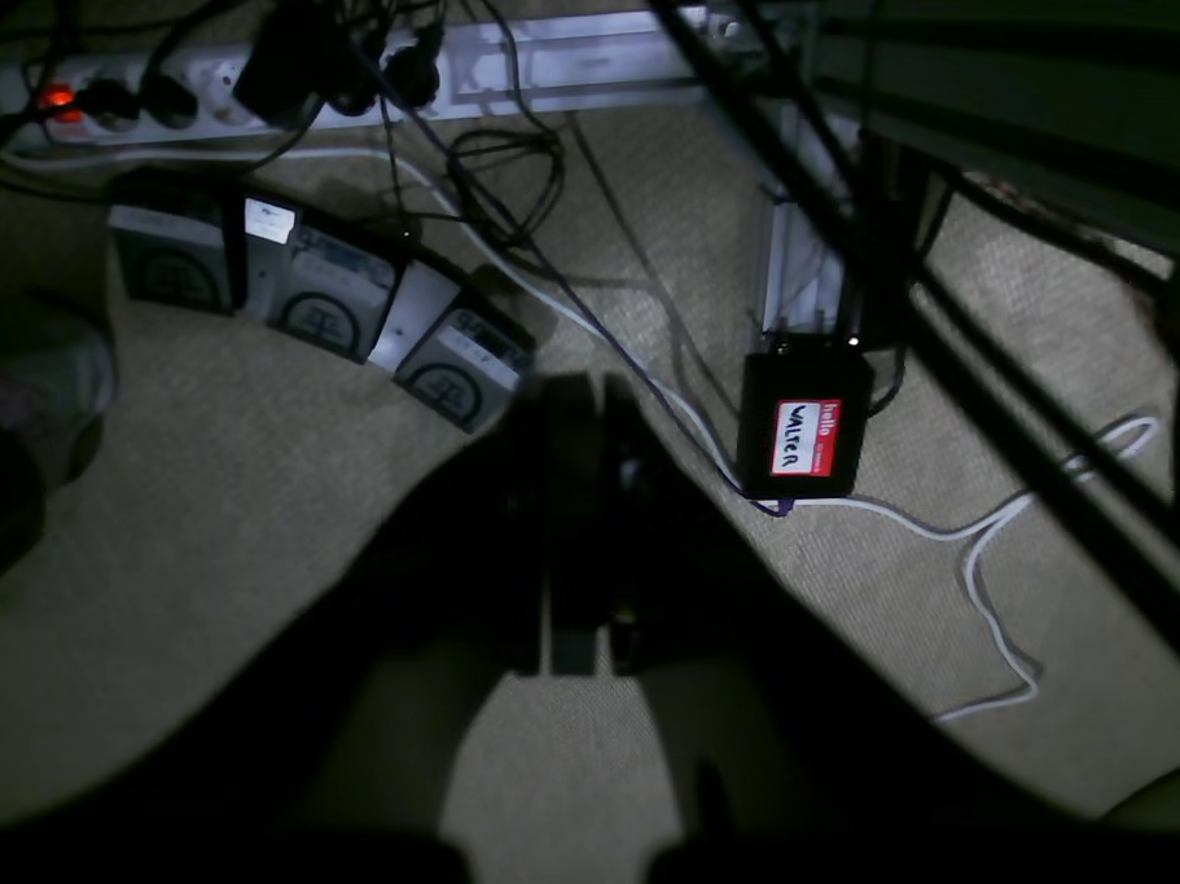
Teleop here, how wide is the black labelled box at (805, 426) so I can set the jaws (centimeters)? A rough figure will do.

about 10 centimeters

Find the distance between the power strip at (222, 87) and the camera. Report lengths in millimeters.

about 461 millimeters

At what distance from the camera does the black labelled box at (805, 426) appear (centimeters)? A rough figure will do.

about 59 centimeters

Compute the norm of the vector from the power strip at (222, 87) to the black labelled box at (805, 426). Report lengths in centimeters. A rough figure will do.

about 50 centimeters

